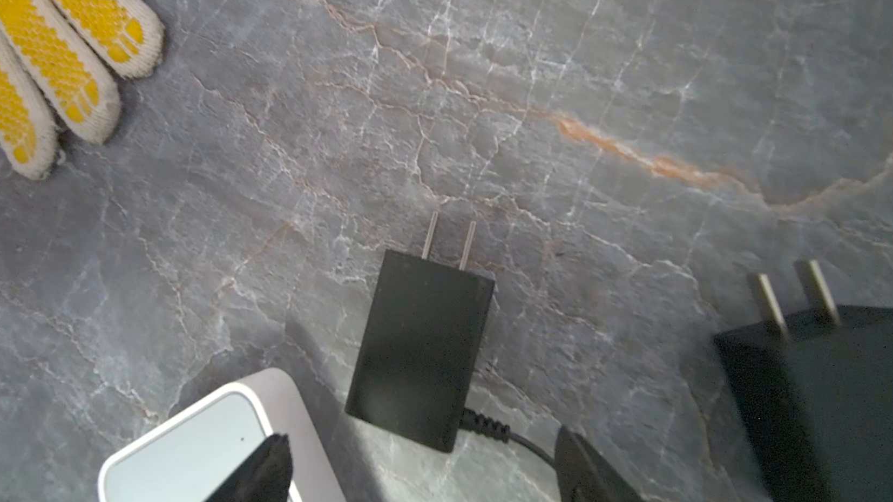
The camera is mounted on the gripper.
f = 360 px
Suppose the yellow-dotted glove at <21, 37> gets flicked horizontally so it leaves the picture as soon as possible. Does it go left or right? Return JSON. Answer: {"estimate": "left"}
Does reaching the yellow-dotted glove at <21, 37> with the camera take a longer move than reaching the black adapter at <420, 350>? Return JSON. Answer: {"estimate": "yes"}
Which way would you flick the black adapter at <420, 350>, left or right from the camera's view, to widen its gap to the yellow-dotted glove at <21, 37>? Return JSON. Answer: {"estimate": "right"}
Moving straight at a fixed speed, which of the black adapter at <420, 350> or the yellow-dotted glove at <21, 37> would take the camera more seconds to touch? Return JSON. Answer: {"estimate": "the yellow-dotted glove"}
